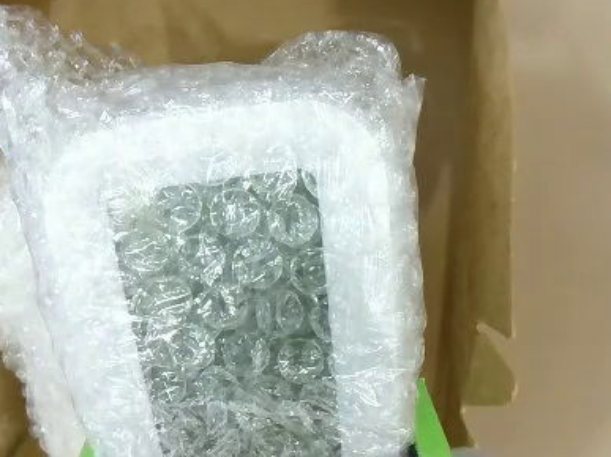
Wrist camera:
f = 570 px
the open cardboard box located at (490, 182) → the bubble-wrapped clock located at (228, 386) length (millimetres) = 77
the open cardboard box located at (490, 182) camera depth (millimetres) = 133
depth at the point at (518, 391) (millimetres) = 217
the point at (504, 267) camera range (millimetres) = 131
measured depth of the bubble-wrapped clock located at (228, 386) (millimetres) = 108
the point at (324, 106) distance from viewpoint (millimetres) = 98
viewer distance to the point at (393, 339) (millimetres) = 109
